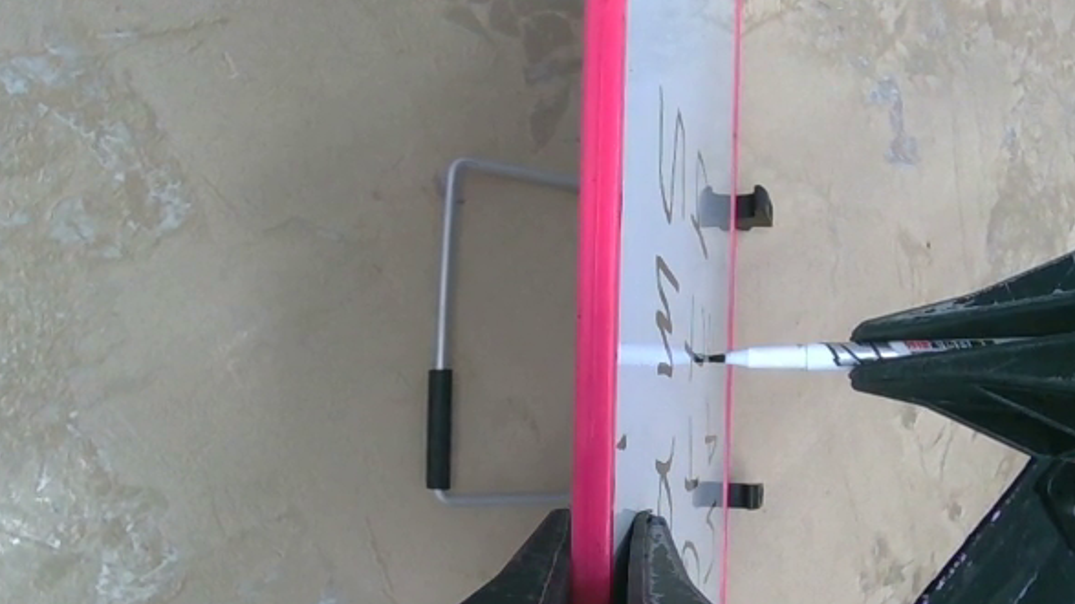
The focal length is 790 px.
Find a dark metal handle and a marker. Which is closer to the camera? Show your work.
Dark metal handle: at (438, 383), depth ~ 34.8 cm
Marker: at (826, 355), depth ~ 27.4 cm
Depths: 27.4 < 34.8
Answer: marker
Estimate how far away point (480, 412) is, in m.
0.362
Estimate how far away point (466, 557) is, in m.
0.359
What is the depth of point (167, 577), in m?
0.299
